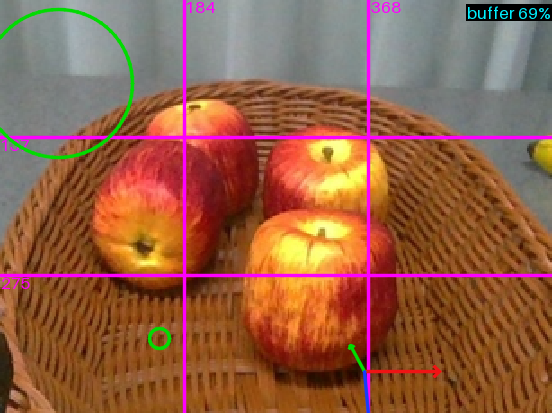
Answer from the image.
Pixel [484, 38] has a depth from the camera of 26.5 inches.
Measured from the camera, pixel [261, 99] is 17.7 inches away.
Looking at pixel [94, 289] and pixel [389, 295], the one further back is pixel [94, 289].
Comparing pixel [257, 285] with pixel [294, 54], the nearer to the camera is pixel [257, 285].
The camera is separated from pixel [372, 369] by 11.7 inches.
